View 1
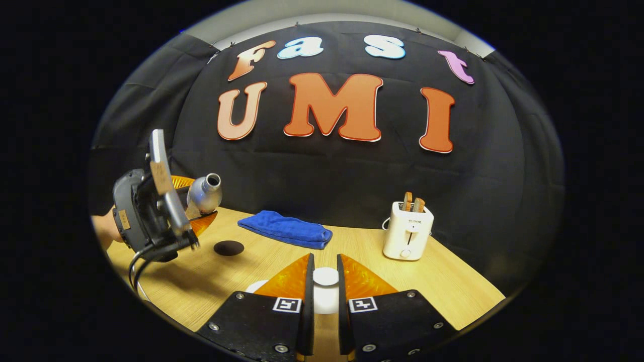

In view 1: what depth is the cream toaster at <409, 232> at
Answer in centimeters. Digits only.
37.9
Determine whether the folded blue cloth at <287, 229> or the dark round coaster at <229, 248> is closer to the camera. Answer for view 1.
dark round coaster
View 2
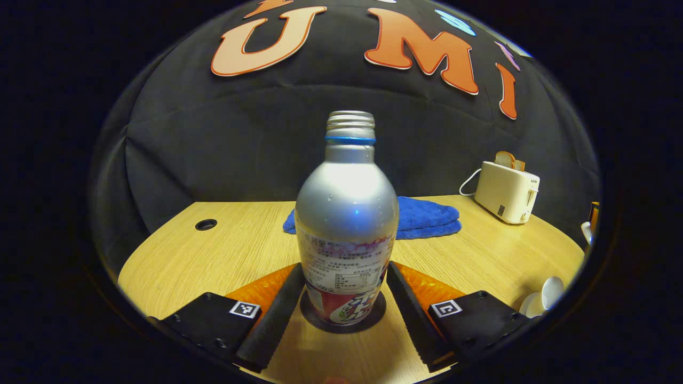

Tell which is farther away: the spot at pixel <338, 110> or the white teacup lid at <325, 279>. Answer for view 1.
spot at pixel <338, 110>
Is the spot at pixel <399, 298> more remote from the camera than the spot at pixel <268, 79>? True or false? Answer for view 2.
False.
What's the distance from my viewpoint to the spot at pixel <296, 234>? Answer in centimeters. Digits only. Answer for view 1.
51.7
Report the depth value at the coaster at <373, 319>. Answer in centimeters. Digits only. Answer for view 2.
11.6
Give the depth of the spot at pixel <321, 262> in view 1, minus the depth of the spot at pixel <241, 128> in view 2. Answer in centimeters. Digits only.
10.4
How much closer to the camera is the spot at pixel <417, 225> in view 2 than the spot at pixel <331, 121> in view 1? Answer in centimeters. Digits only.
29.9
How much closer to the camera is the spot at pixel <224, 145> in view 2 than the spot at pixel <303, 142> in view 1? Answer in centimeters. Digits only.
29.7
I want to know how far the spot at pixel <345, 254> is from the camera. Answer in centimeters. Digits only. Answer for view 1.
46.2
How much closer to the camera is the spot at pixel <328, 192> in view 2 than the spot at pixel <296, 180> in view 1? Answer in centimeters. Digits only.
58.5
